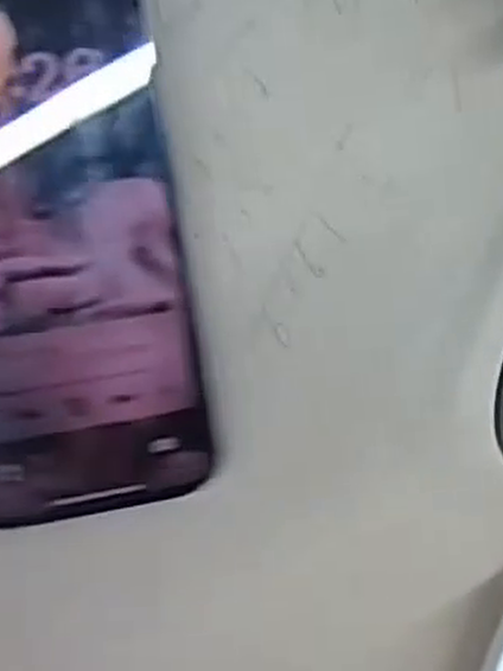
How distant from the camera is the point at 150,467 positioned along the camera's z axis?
264 millimetres

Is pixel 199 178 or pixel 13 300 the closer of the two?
pixel 13 300

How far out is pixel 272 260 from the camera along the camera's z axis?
0.911ft

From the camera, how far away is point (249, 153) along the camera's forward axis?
11.00 inches

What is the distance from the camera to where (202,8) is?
28.1 centimetres

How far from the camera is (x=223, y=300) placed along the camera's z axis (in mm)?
279

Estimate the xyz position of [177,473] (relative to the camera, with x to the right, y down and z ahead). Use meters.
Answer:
(-0.020, 0.039, 0.265)

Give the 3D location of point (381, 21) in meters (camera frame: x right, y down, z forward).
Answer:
(0.039, -0.092, 0.279)

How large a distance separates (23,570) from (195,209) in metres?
0.119

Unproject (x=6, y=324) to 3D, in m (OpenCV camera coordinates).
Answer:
(-0.063, -0.003, 0.252)

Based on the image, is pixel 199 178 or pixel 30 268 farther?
pixel 199 178

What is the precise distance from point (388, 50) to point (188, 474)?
13.7 cm

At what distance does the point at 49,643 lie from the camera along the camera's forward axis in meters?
0.284

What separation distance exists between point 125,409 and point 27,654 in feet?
0.277

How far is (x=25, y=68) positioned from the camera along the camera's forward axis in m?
0.245

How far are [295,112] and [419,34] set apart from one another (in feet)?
0.141

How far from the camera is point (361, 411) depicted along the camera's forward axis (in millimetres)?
277

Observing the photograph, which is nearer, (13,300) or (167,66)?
(13,300)

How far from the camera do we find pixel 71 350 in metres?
0.256

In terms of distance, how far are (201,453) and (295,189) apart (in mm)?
82

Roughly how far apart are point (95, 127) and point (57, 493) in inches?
3.91
